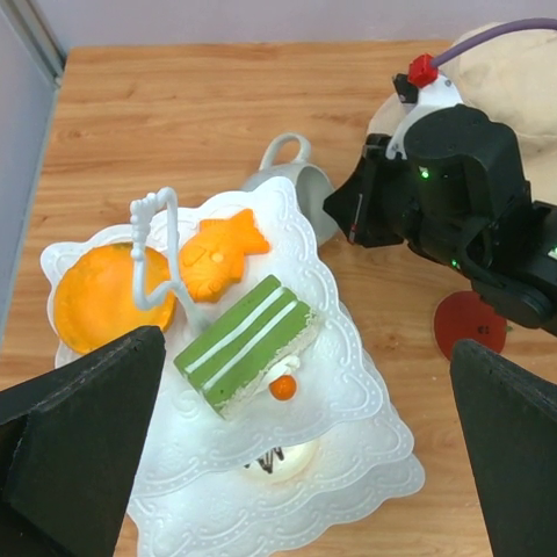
[request] what's the side-to-side gap from the fingers to the green striped cake @ (248, 342)
Reply in plain English.
[reply] It's 1.1 in to the left.
[request] For alignment with the round orange pastry @ (98, 304), what lateral step should the arm take? Reply in plain English.
[reply] Estimate: 4.2 in to the left.
[request] In which direction and by how much should the end effector translate sideways to align with the orange fish-shaped pastry @ (222, 248)? Reply in plain English.
[reply] I'd say 1.9 in to the left.
[request] From the tips of the fingers, how far forward along the approach axis is the round orange pastry @ (98, 304)? Reply in plain English.
[reply] I'd say 2.7 in.
